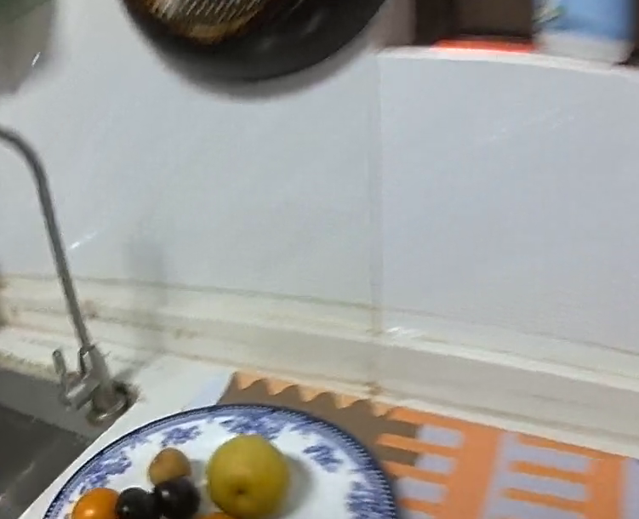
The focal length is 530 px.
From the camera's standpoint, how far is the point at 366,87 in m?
0.329

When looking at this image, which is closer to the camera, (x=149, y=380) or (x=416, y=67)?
(x=416, y=67)

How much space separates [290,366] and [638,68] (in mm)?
337

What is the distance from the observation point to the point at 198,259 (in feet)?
1.444

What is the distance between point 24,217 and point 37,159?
23.0cm

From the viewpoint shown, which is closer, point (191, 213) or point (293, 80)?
point (293, 80)

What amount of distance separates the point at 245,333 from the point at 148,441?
125 mm

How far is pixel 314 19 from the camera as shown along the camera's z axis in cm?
29.8

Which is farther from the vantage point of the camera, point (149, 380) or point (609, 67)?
point (149, 380)

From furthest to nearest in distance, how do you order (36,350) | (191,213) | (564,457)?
(36,350)
(191,213)
(564,457)

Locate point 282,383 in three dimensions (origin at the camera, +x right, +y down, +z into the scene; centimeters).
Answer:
(-2.9, 9.4, 39.3)

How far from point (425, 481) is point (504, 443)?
61mm

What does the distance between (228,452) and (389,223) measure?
0.598 feet

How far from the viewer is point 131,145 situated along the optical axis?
16.76 inches

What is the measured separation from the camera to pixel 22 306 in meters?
0.569

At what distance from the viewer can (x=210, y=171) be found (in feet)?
1.319

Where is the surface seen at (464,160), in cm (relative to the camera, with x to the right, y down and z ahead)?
(8.8, -6.5, 31.8)

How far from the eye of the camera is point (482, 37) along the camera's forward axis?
0.346 m

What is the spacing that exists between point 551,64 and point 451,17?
0.350 feet

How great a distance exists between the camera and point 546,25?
28.3 centimetres

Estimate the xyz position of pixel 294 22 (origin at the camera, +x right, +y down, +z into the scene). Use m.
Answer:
(-0.018, -0.147, 0.299)

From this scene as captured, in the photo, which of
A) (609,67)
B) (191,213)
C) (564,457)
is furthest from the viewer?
(191,213)

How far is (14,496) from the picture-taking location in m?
0.322
